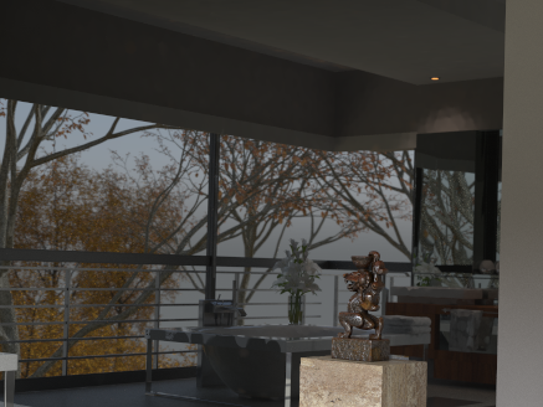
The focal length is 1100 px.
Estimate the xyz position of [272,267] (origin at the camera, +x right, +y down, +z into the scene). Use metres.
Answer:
(0.00, 0.36, 6.16)

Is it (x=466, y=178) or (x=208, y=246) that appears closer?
(x=466, y=178)

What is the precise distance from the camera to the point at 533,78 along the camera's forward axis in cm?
531

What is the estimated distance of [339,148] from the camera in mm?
5939

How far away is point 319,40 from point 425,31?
0.64 m

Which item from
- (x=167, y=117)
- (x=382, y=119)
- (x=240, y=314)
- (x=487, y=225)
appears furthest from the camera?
(x=167, y=117)

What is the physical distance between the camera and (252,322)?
622cm

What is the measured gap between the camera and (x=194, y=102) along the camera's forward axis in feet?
21.6

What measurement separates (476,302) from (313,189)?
1.12 meters

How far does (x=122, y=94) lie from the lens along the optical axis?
6964 millimetres

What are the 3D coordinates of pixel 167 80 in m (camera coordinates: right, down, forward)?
(-0.64, -0.76, 6.74)

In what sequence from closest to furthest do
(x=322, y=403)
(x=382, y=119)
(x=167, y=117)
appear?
(x=322, y=403), (x=382, y=119), (x=167, y=117)

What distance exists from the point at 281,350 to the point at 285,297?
0.30 m

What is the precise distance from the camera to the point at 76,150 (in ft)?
23.6

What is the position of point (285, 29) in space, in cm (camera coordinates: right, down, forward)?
(7, -97, 621)

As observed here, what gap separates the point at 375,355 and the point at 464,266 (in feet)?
5.83

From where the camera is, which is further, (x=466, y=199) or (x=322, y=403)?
(x=466, y=199)

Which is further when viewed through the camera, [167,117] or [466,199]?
[167,117]

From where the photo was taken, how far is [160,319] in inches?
262

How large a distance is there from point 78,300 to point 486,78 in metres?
3.07

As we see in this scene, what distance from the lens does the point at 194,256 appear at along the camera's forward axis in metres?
6.52

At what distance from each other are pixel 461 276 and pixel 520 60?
1.06 m

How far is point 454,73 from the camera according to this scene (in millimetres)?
5558
